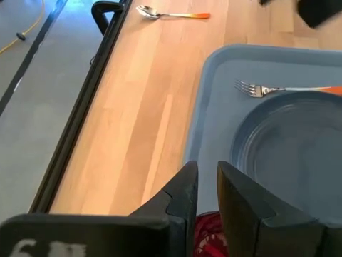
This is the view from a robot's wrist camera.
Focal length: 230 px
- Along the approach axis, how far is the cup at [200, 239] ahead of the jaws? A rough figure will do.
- Approx. 8 centimeters.
